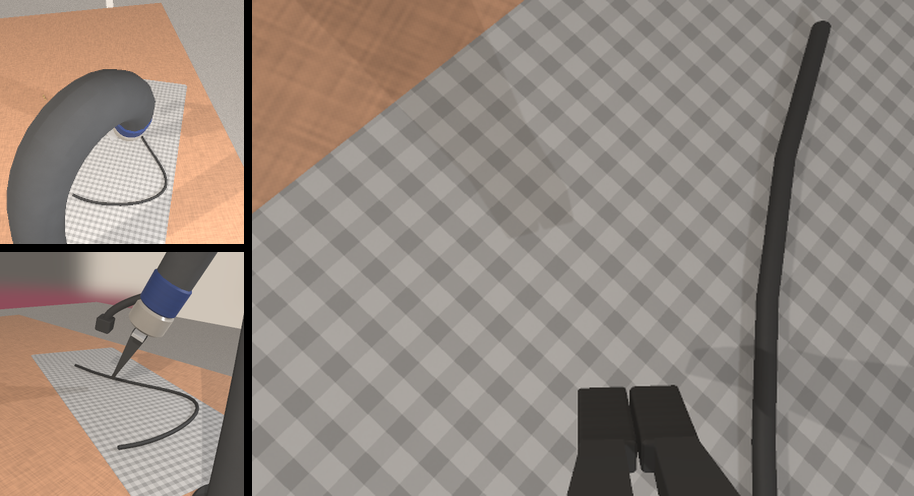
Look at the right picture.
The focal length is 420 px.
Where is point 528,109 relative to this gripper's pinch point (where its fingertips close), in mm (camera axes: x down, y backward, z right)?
(-79, -43, -28)

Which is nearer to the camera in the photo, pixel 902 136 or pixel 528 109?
pixel 528 109

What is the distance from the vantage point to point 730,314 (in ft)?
0.434

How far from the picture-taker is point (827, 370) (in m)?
0.134

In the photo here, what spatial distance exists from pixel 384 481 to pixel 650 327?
83 millimetres

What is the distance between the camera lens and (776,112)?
0.150m

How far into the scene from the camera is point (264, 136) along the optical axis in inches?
4.76

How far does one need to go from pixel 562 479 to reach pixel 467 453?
0.090ft

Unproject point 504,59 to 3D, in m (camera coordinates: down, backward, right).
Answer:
(-0.063, -0.138, -0.026)

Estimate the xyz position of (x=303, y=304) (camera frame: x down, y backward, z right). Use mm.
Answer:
(15, -114, -76)

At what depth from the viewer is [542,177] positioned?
0.432 ft

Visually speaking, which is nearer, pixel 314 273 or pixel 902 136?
pixel 314 273

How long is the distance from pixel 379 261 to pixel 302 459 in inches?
2.11

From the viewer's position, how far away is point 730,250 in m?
0.137

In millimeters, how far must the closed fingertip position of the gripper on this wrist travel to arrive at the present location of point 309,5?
151

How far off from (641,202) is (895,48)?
12.7 centimetres

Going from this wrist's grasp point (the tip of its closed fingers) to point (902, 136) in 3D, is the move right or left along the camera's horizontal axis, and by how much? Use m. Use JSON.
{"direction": "right", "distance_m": 0.111}

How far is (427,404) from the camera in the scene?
4.47 inches

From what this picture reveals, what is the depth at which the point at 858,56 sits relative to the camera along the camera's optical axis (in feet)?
0.531

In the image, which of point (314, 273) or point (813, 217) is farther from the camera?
point (813, 217)

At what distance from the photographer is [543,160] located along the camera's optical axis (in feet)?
0.435

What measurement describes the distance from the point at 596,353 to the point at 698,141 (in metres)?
0.079

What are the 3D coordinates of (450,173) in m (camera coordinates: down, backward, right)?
(-0.023, -0.127, -0.041)

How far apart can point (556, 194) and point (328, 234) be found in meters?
0.067
